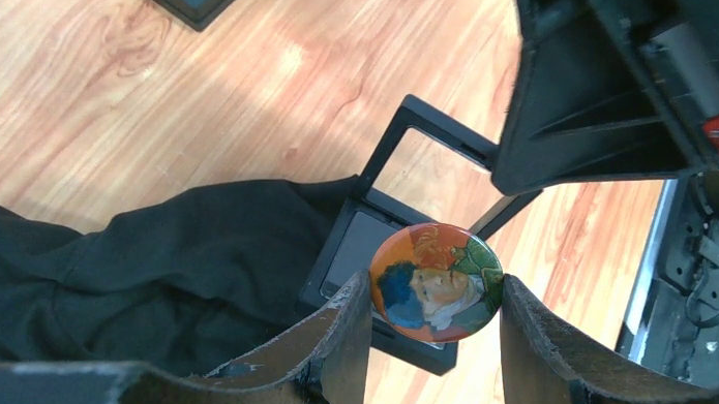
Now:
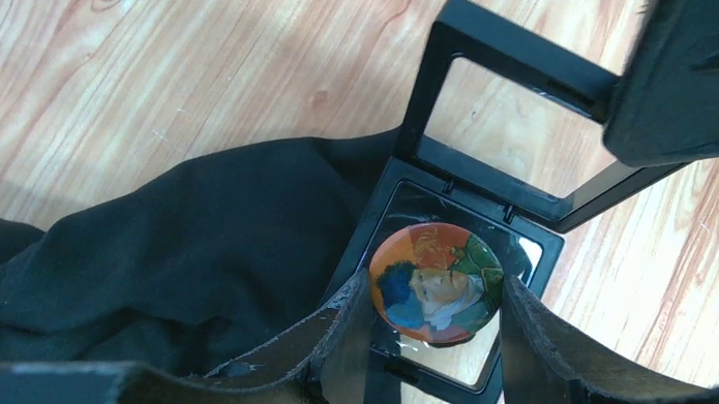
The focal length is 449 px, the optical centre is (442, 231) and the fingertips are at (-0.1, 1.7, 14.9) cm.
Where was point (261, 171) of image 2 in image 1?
[251, 197]
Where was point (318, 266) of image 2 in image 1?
[298, 267]
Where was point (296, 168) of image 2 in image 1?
[277, 198]
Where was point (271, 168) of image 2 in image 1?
[259, 197]
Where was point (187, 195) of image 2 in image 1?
[199, 208]
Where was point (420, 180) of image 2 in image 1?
[370, 213]
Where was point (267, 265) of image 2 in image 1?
[261, 260]
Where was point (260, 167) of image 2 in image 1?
[250, 195]
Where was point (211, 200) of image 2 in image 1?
[217, 214]
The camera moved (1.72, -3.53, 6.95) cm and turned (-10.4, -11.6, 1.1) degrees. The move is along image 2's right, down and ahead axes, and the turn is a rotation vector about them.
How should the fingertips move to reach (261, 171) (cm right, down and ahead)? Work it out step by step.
In image 1: (251, 197)
Lens distortion: small
Corrected for the turn = (251, 197) rotated by (10.4, 11.6, -1.1) degrees = (346, 120)
Parallax in x = 346 - 261 = 85 px
Pixels from centre = 346 - 442 = -96 px
Depth = (focal length * move right - pixels from centre * move ahead) / parallax = (449 * 1.72 - (-96) * 6.95) / 85 = (772.28 - (-667.2)) / 85 = 1439.48 / 85 = 16.9 cm
Right of the camera = (x - centre x) * depth / focal length = (261 - 442) * 16.9 / 449 = -6.8 cm
Down from the camera = (y - centre y) * depth / focal length = (171 - 231) * 16.9 / 449 = -2.3 cm
From the fingertips = (right, down, depth) - fingertips = (-6.8, -2.3, 16.9) - (-0.1, 1.7, 14.9) = (-6.7, -4.0, 2.0) cm
Would the fingertips close on that exact spot? no
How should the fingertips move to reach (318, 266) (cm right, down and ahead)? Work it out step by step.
In image 1: (298, 267)
Lens distortion: small
Corrected for the turn = (298, 267) rotated by (10.4, 11.6, -1.1) degrees = (393, 187)
Parallax in y = 187 - 266 = -79 px
Pixels from centre = 187 - 231 = -44 px
Depth = (focal length * move down - pixels from centre * move ahead) / parallax = (449 * (-3.53) - (-44) * 6.95) / (-79) = (-1584.97 - (-305.8)) / (-79) = -1279.17 / (-79) = 16.2 cm
Right of the camera = (x - centre x) * depth / focal length = (318 - 442) * 16.2 / 449 = -4.5 cm
Down from the camera = (y - centre y) * depth / focal length = (266 - 231) * 16.2 / 449 = 1.3 cm
From the fingertips = (right, down, depth) - fingertips = (-4.5, 1.3, 16.2) - (-0.1, 1.7, 14.9) = (-4.4, -0.4, 1.3) cm
Would the fingertips close on that exact spot? maybe
